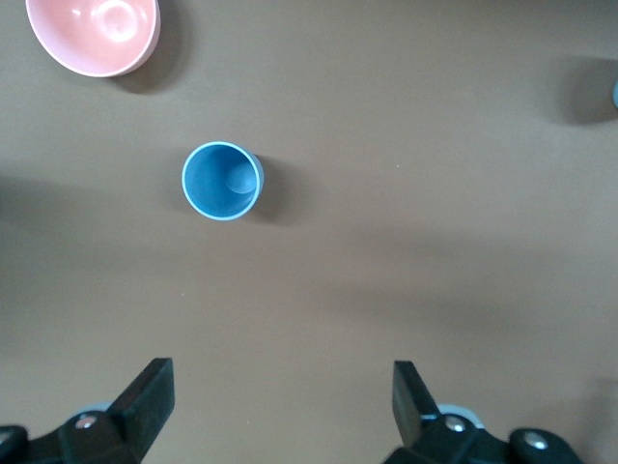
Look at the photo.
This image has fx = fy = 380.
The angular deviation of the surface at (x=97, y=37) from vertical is 74 deg.
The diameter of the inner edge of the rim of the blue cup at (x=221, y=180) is 7.3 cm.
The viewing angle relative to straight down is 13 deg.
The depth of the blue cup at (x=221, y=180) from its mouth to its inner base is 10.3 cm.
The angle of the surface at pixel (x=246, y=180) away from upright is 82 deg.
